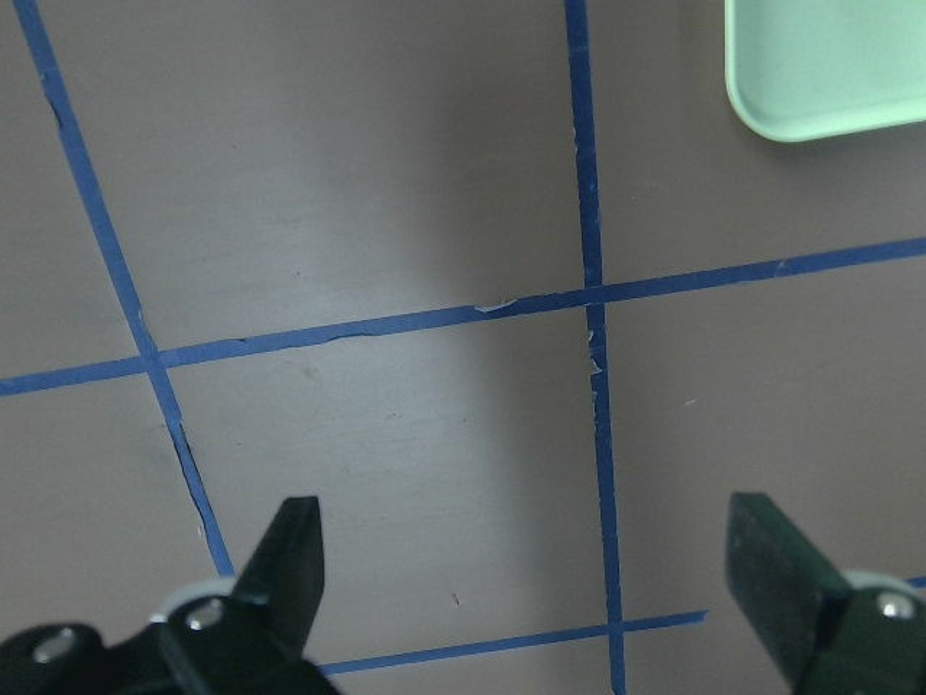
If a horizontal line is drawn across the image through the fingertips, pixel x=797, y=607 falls below it.
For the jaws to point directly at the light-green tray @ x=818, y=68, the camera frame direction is up.
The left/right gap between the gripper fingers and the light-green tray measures 5.8in right.
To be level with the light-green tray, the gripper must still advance 7.7in.
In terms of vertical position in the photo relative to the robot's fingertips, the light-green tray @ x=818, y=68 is further up.
